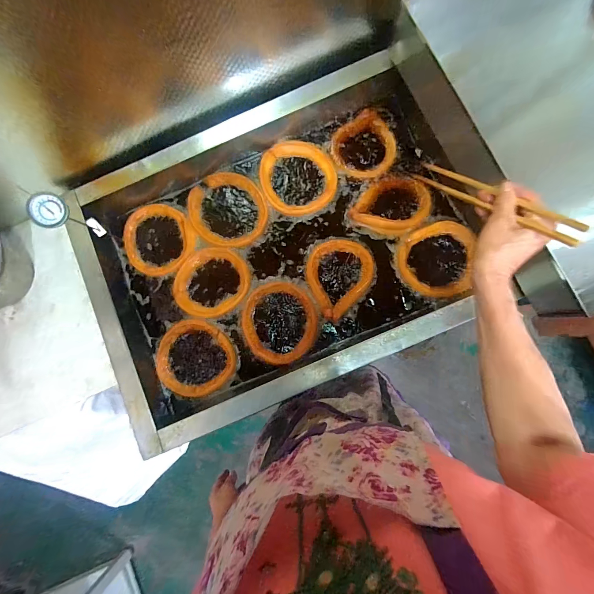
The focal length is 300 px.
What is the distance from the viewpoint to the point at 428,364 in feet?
3.771

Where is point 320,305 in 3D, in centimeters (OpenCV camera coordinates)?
(5.1, 1.8, 63.8)

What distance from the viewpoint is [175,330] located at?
66.7 centimetres

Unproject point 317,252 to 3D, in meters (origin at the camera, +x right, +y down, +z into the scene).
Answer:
(0.045, -0.097, 0.649)

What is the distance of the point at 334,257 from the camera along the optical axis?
25.51 inches

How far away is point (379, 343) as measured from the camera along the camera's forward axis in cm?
55.7

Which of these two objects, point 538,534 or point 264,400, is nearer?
point 538,534

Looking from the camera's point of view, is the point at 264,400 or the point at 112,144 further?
the point at 112,144

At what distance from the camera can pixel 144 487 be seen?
96.9 centimetres

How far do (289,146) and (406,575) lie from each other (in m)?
0.732

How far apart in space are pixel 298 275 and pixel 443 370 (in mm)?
771

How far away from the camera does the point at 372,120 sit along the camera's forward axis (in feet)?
2.297

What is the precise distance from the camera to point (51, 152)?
60.6cm

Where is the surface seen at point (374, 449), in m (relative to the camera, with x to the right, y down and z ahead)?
(0.069, 0.137, 0.266)

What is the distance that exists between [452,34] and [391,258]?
1.673 feet

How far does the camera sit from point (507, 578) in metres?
0.167

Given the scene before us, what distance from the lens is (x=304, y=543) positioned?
0.732 feet

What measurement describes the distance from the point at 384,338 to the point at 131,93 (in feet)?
2.327

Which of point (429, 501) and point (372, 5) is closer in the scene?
point (429, 501)

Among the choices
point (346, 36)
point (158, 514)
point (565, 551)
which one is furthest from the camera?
point (158, 514)

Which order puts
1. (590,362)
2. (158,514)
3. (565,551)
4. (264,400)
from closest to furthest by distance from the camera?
(565,551), (264,400), (590,362), (158,514)

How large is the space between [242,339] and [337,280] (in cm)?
24.3

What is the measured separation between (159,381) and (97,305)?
0.203 meters
